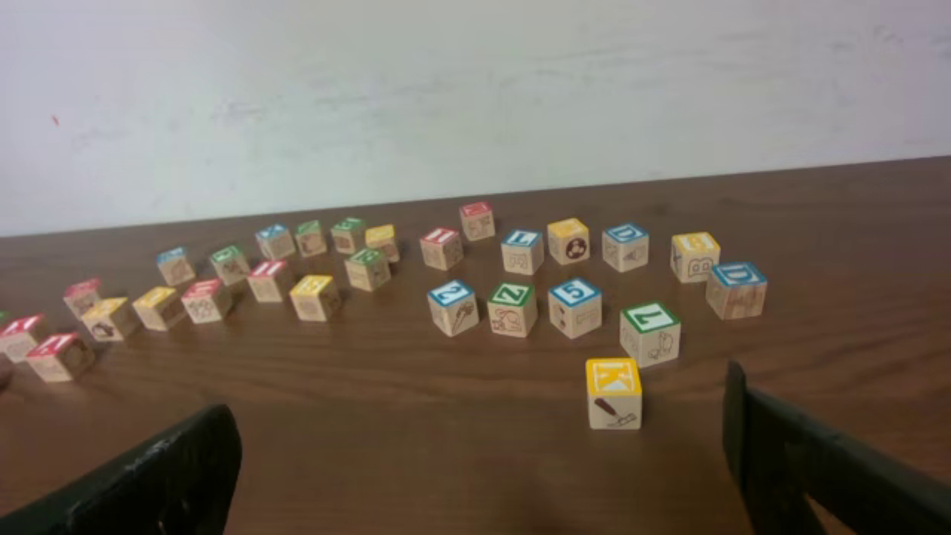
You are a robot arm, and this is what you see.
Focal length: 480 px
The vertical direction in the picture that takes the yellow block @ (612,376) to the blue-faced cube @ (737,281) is up.
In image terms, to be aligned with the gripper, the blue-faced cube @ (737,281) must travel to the left.
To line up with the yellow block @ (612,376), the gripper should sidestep right.
